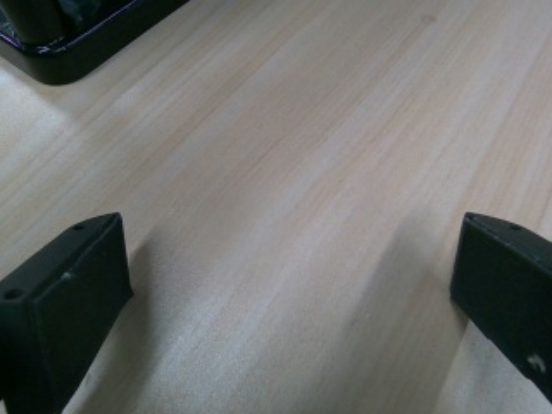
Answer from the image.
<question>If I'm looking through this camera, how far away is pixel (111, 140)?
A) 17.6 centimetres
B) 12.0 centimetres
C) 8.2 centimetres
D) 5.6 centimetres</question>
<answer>B)</answer>
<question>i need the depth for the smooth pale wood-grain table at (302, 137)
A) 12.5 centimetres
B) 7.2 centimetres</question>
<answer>A)</answer>
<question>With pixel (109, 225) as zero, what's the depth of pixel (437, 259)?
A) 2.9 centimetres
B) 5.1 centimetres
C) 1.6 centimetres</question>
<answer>A)</answer>
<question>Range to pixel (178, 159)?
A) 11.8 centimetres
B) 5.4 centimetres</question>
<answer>A)</answer>
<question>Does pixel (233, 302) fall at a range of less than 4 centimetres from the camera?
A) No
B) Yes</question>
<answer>A)</answer>
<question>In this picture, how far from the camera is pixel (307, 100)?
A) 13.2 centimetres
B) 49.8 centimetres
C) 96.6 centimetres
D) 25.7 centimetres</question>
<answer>A)</answer>
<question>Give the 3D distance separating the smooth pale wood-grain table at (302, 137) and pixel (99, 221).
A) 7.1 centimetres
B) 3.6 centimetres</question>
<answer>A)</answer>
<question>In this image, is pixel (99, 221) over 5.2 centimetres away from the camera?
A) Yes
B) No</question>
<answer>A)</answer>
